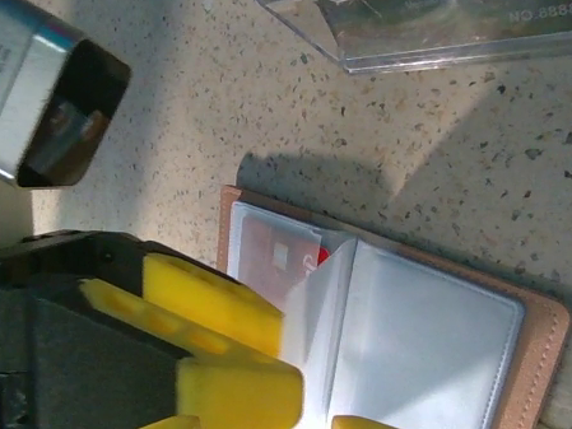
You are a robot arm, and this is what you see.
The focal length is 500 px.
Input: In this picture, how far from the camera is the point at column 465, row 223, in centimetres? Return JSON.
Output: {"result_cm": 16.5}
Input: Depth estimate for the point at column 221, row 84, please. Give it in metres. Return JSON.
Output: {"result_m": 0.247}
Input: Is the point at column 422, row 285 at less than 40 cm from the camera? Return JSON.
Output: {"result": true}
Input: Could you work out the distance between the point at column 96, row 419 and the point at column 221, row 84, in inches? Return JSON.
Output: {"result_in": 7.0}
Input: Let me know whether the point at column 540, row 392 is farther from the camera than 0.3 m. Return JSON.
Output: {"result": false}
